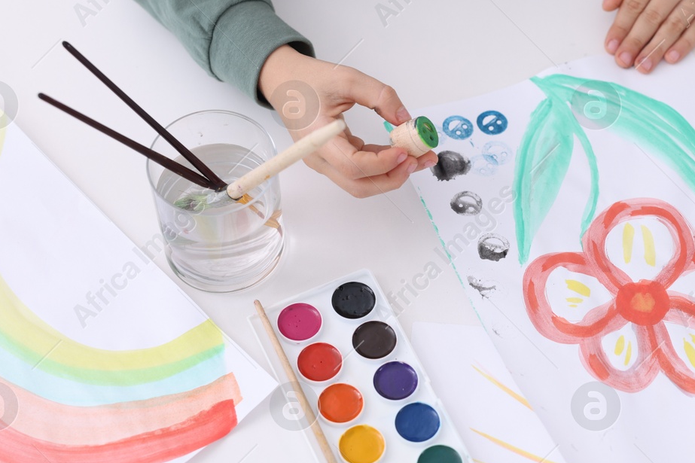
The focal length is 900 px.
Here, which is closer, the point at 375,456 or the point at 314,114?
the point at 375,456

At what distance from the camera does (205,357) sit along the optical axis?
2.45 ft

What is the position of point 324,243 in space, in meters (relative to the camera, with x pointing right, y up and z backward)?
(-0.02, -0.01, -0.80)

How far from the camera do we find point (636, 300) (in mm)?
730

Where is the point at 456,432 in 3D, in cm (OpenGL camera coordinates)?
(8, -16, -68)

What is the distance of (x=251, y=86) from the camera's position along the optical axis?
0.85 metres

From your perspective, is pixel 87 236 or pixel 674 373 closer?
pixel 674 373

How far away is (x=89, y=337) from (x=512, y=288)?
1.16ft

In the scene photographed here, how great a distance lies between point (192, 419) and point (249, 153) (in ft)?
0.77

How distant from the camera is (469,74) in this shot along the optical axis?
34.4 inches

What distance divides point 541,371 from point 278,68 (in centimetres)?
36

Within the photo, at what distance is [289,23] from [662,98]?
379 millimetres

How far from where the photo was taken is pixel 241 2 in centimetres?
88

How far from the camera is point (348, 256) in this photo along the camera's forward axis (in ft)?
2.59

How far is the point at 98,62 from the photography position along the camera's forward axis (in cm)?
92

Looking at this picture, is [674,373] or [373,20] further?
[373,20]

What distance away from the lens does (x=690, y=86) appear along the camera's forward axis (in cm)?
85

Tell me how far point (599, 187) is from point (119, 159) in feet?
1.46

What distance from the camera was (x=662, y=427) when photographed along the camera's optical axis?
0.67 m

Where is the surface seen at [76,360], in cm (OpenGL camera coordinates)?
(-22, -11, -76)

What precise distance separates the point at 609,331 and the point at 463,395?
0.44 feet
